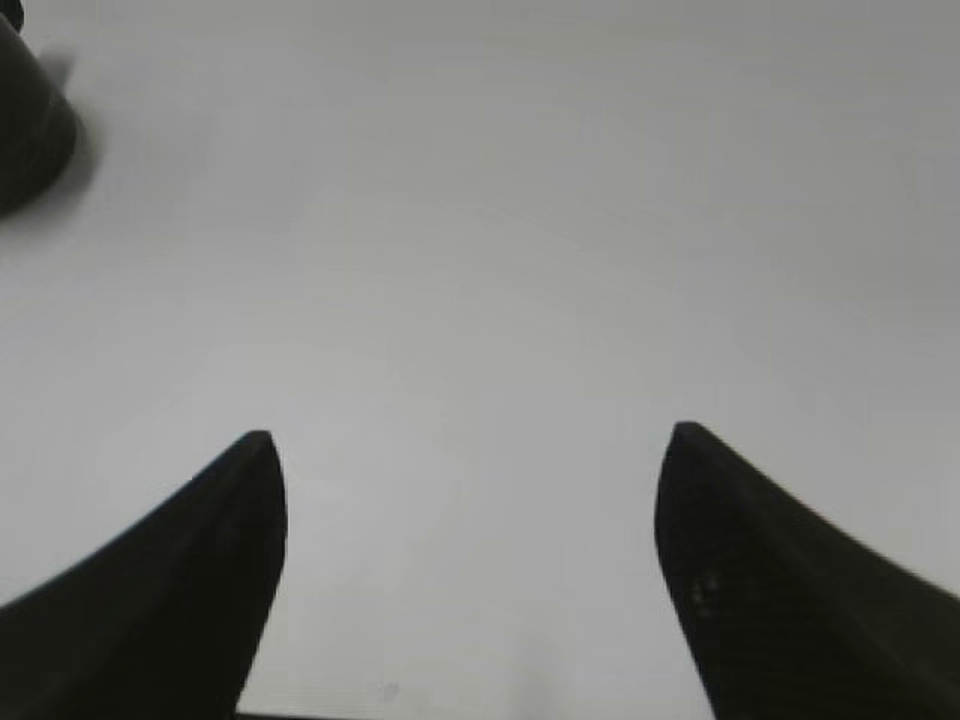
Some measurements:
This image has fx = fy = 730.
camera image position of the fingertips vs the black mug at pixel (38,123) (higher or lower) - lower
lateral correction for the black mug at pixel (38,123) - 20.1 cm to the left
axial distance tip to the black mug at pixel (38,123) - 26.5 cm
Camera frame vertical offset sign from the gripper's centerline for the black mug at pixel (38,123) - up
